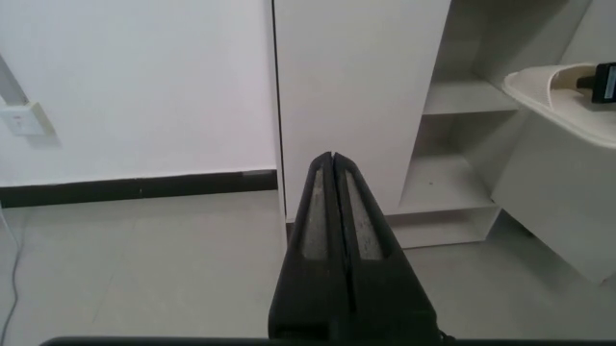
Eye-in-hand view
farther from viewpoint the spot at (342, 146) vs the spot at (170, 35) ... the spot at (170, 35)
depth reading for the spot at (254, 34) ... 23 inches
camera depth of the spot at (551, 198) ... 20 inches
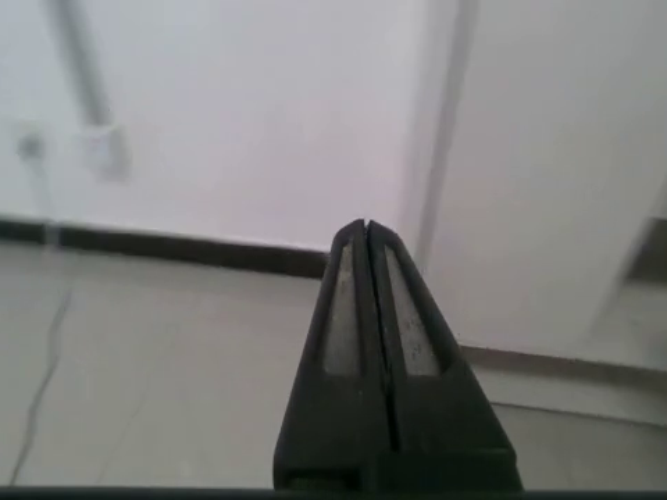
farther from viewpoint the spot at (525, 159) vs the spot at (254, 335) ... the spot at (254, 335)
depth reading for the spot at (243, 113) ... 26 inches
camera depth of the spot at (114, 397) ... 25 inches
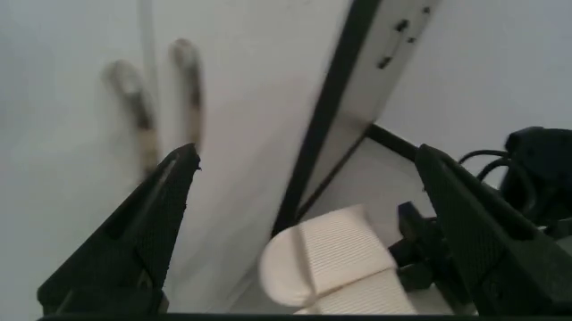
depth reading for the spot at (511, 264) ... 3 inches
